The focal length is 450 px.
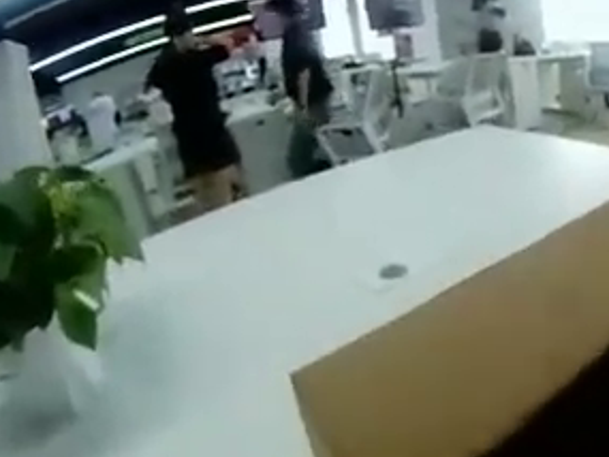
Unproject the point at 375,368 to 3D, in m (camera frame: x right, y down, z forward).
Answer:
(0.016, 0.033, 0.101)

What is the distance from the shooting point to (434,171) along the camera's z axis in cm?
95.7

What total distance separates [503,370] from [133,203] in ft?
10.70

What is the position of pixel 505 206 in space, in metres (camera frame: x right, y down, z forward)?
(0.335, -0.043, 0.707)

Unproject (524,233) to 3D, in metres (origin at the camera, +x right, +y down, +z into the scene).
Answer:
(0.317, 0.003, 0.600)

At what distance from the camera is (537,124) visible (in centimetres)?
409.0

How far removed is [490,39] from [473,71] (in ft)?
0.98

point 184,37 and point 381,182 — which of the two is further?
point 184,37

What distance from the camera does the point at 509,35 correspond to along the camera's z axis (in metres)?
3.12

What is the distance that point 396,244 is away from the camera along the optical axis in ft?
2.20

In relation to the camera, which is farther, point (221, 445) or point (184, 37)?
point (184, 37)

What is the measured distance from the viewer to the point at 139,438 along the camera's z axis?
42.4cm

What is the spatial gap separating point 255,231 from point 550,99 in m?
4.58

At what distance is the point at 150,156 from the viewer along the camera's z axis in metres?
3.23

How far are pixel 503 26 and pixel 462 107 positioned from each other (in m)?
0.82

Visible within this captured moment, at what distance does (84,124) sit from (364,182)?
17.544 ft

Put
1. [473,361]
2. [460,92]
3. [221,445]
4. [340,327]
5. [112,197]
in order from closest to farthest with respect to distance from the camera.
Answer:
[473,361], [221,445], [340,327], [112,197], [460,92]

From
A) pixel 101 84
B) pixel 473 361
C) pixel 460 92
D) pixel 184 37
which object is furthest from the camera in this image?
pixel 101 84

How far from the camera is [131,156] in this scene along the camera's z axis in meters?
3.12

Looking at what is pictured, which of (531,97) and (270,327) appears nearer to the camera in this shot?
(270,327)

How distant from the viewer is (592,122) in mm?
3939

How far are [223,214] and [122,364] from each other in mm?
532

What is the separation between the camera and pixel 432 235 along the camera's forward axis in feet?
2.20
